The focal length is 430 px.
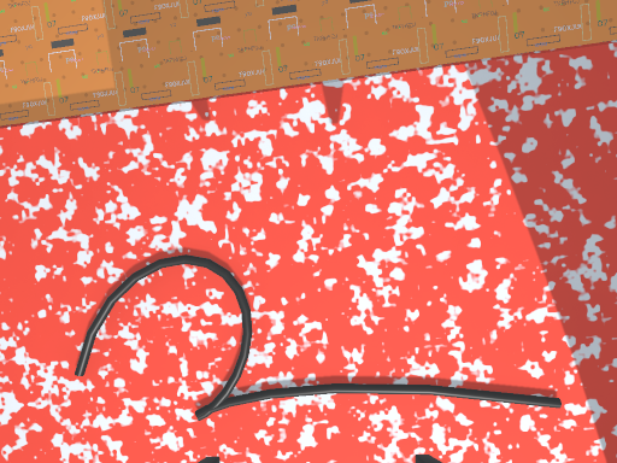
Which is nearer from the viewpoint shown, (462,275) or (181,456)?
(462,275)

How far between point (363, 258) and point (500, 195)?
3.44 inches

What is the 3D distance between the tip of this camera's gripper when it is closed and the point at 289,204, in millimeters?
151

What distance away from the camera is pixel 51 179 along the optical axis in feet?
0.880

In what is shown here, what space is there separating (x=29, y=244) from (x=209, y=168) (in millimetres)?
125

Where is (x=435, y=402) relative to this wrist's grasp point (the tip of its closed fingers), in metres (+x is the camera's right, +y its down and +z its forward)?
(0.075, 0.029, 0.123)

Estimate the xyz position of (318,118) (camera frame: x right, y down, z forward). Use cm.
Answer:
(0.6, -6.6, 25.5)

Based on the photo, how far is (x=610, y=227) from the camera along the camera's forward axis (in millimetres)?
250

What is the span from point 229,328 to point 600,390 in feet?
0.739

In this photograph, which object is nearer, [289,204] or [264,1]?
[289,204]

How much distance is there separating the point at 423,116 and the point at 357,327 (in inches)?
5.15

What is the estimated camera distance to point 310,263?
26.2cm

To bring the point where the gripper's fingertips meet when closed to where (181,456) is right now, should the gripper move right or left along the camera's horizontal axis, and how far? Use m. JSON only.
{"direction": "left", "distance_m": 0.084}

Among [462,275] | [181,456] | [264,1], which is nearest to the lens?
[462,275]

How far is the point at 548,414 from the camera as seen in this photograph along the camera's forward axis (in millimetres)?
261

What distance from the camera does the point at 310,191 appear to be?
259mm

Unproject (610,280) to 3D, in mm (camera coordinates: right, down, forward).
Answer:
(176, 28, 252)

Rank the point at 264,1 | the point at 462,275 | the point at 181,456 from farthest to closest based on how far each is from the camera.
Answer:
the point at 264,1, the point at 181,456, the point at 462,275

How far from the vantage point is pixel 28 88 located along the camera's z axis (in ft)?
3.464

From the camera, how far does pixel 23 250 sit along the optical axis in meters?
0.273

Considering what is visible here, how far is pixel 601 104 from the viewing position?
245 millimetres

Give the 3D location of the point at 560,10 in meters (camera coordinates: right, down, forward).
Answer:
(0.563, -0.493, 0.967)

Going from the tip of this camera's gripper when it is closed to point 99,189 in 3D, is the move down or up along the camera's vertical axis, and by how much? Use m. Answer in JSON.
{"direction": "up", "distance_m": 0.100}

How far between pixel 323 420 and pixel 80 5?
3.763 ft

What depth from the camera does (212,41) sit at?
102.0cm

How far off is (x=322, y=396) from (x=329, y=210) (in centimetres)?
11.5
